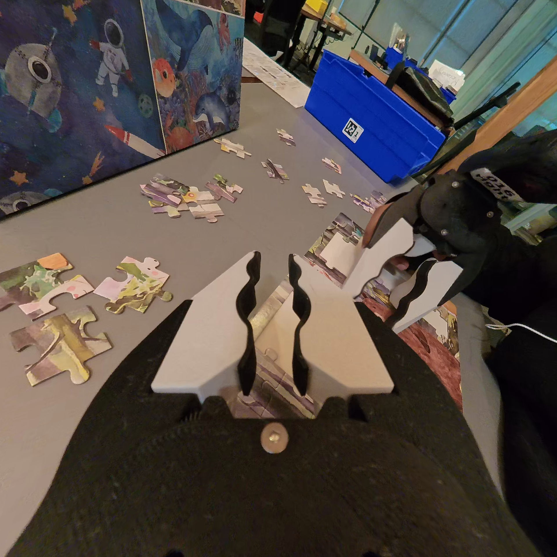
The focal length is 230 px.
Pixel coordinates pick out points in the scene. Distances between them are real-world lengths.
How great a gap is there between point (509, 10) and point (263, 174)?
22.940ft

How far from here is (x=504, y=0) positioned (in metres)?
3.966

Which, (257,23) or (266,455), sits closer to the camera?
(266,455)

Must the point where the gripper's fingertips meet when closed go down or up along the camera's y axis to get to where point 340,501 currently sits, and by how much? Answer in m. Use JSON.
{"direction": "down", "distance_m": 0.054}

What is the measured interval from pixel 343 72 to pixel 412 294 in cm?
48.3

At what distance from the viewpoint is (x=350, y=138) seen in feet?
1.673

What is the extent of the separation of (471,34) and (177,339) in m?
7.161

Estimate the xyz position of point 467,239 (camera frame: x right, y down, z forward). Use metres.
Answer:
(0.167, -0.034, 0.206)

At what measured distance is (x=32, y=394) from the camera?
11.1 cm

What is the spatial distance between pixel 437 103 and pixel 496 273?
1440 millimetres

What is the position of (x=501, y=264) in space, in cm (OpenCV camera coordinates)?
(31.6, -2.0, 33.1)

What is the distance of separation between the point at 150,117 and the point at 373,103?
432mm

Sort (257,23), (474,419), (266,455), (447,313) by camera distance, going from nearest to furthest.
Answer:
1. (266,455)
2. (474,419)
3. (447,313)
4. (257,23)

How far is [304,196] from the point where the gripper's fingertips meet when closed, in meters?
0.203

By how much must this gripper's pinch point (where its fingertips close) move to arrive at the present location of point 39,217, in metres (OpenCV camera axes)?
(-0.160, -0.026, 0.004)

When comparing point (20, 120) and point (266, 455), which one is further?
point (20, 120)

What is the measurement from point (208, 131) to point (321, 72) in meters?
0.363

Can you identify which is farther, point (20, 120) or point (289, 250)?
point (289, 250)

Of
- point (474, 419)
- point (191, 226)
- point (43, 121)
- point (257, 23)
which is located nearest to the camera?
point (43, 121)

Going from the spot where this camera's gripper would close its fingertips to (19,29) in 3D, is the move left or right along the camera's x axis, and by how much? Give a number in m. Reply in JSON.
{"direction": "left", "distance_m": 0.135}

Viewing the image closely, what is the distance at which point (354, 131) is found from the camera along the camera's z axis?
499 mm

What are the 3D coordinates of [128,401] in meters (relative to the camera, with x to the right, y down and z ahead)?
(-0.039, 0.032, 0.060)

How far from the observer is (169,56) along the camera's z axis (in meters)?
0.204

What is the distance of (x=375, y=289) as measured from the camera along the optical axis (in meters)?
0.275

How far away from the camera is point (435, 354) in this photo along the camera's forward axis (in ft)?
0.845

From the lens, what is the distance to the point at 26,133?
139 millimetres

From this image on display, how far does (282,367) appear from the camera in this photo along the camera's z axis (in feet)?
0.567
